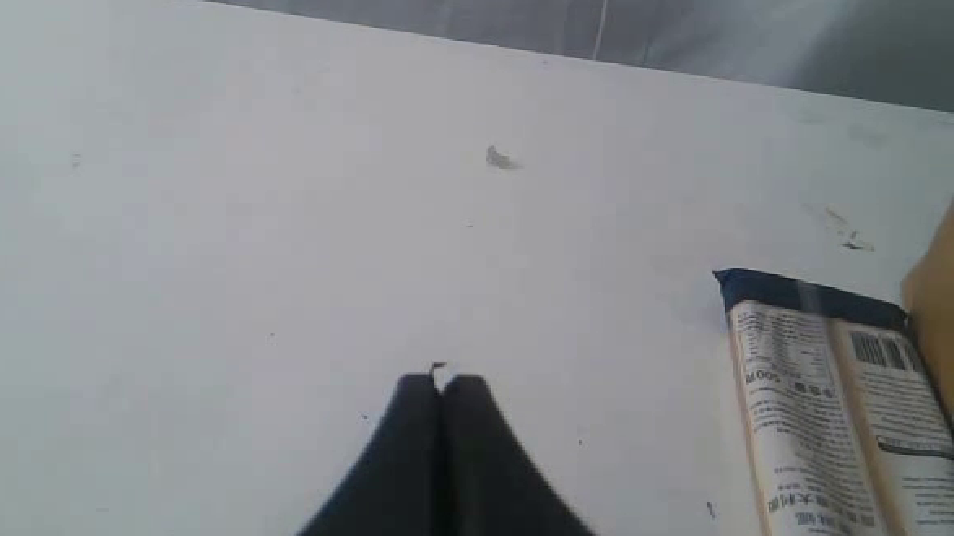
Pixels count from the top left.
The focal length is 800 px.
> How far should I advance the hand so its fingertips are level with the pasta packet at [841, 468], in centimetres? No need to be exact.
16 centimetres forward.
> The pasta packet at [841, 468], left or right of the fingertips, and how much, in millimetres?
160 millimetres right, approximately.
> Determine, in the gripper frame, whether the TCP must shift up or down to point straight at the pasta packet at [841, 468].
The gripper should go down.
